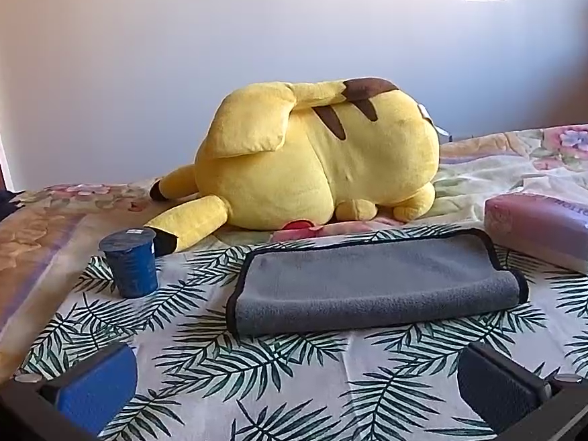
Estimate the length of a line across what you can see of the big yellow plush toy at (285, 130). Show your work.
True span ≈ 21.7 cm
Edge pixels: (279, 82), (298, 220)
Span in pixels = sqrt((298 - 279)^2 + (220 - 82)^2) = 139 px
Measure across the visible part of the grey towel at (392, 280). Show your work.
True span ≈ 28.7 cm
Edge pixels: (231, 296), (510, 270)
Span in pixels = sqrt((510 - 231)^2 + (296 - 270)^2) = 280 px
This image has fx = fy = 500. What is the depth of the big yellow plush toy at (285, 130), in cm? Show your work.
Distance = focal length * true span / span in pixels = 500 * 21.7 / 139 = 78.1 cm
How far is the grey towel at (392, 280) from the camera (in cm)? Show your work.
Distance = focal length * true span / span in pixels = 500 * 28.7 / 280 = 51.2 cm
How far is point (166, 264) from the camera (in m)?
0.642
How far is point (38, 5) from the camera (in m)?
1.569
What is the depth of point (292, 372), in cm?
41.6
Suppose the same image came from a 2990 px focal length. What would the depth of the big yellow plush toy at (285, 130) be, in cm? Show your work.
Distance = focal length * true span / span in pixels = 2990 * 21.7 / 139 = 466.8 cm
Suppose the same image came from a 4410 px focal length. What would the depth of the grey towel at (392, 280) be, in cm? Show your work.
Distance = focal length * true span / span in pixels = 4410 * 28.7 / 280 = 452.0 cm
